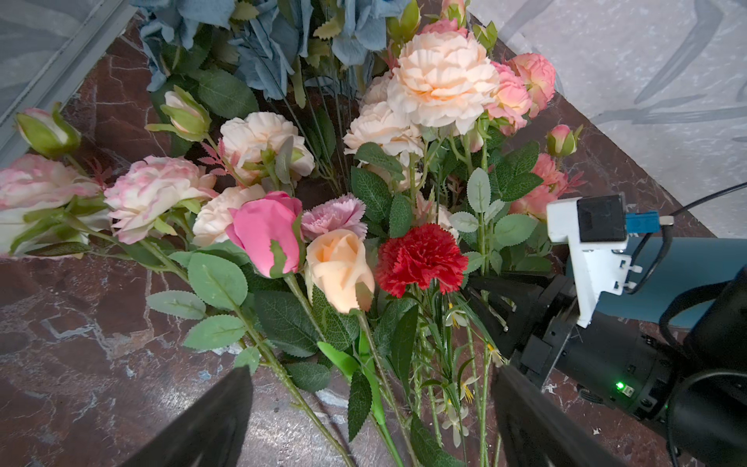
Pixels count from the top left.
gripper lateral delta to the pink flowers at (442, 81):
Right: 0.046 m.
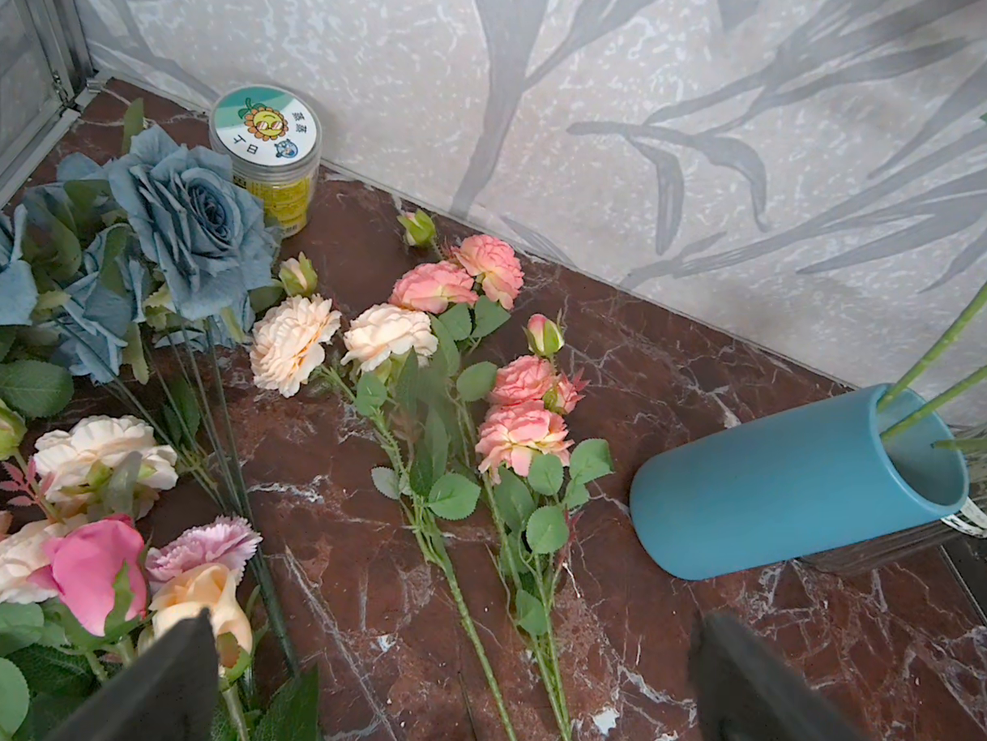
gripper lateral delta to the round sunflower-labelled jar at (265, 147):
Left: 0.143 m.
